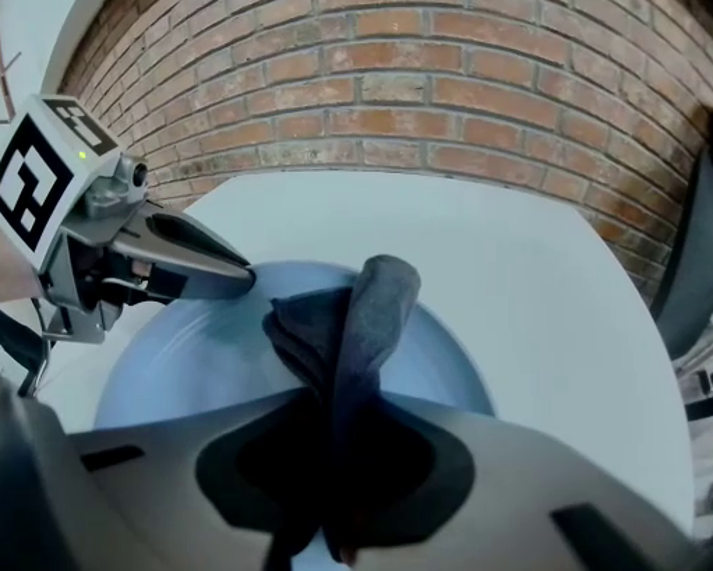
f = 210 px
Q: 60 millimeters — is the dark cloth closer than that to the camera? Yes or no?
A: no
